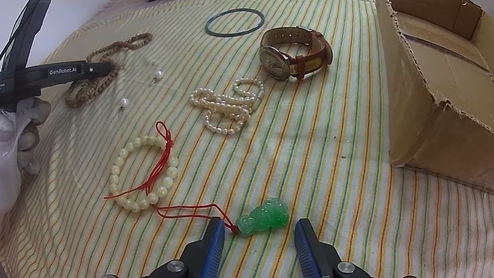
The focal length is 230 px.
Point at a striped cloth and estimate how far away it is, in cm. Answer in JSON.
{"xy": [328, 165], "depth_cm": 13.4}
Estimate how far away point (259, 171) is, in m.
0.139
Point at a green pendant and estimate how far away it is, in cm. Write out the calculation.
Location: (263, 217)
Edges: (236, 223), (288, 209)
Span in pixels = sqrt((288 - 236)^2 + (223 - 209)^2) = 54 px
Physical span: about 3.0 cm
Depth = focal length * physical span / span in pixels = 230 * 3.0 / 54 = 12.8 cm
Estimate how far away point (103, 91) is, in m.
0.210
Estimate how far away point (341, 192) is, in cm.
12.5
